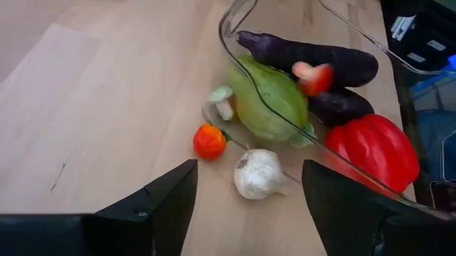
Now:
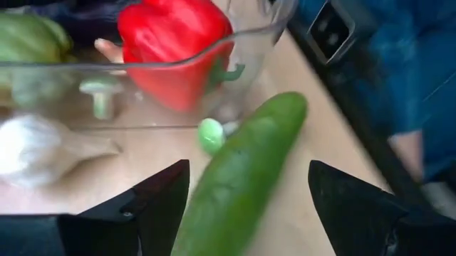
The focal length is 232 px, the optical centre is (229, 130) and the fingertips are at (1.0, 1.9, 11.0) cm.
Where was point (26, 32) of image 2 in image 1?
[301, 99]
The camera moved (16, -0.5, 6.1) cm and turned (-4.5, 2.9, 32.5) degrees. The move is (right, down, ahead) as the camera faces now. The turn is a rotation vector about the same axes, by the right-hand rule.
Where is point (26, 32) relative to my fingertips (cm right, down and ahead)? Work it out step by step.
Same point in image 1: (301, 99)
Lens distortion: small
Without the rotation = (301, 99) rotated by (4.5, -2.9, -32.5) degrees = (257, 51)
Parallax in x = 257 − 26 = 231 px
Pixels from centre = 257 − 229 = 28 px
Depth = (focal length × move right − pixels from centre × move ahead) / parallax = (232 × 16 − 28 × 6.1) / 231 = (3712 − 170.8) / 231 = 3541.2 / 231 = 15.3 cm
Right of the camera ≈ -13.6 cm
Down from the camera ≈ -6.6 cm
Offset = (right, down, depth) − fingertips = (-13.6, -6.6, 15.3) − (1.0, 1.9, 11.0) = (-14.6, -8.5, 4.3) cm
Is that point where the fingertips would close? no
